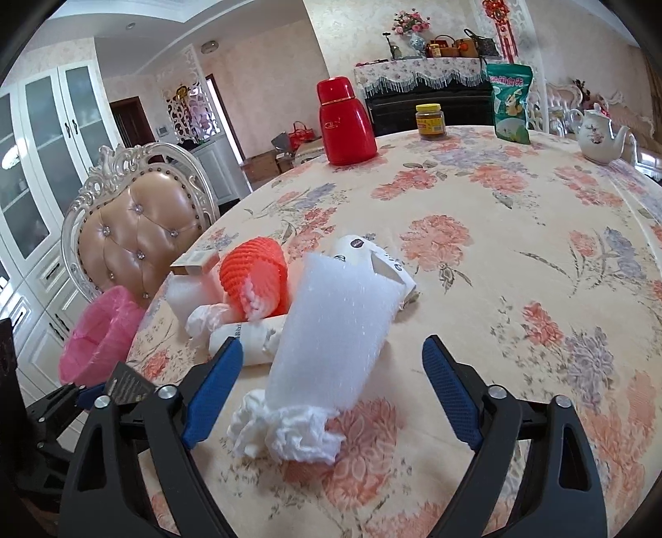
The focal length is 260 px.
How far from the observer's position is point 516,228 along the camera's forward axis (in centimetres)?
26.2

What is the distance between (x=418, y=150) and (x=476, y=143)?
0.178 metres

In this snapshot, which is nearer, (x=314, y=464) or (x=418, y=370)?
(x=314, y=464)

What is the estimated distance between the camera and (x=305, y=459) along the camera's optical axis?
11.9cm

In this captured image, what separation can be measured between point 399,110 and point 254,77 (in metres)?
2.686

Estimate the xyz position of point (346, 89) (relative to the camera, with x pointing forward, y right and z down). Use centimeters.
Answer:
(51.1, 3.4, -45.5)

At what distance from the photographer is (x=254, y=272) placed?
22.1cm

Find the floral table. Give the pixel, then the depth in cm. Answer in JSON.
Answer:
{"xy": [517, 257], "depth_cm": 22.7}

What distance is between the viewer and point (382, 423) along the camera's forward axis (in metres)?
0.151

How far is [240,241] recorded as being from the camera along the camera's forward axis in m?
0.435

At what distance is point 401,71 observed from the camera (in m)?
1.701

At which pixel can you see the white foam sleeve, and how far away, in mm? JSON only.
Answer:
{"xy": [335, 331], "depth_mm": 127}

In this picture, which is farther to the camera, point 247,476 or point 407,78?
point 407,78

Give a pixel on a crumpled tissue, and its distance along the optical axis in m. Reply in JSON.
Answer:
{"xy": [286, 431], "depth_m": 0.118}

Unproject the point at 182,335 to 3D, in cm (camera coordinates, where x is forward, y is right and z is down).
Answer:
(27.8, -19.1, 7.8)

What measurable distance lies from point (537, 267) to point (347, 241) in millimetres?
207

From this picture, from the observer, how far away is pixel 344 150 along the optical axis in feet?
1.936

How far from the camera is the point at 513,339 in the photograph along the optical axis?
0.164 metres

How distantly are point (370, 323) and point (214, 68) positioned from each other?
4.740m

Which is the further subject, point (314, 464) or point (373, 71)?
point (373, 71)
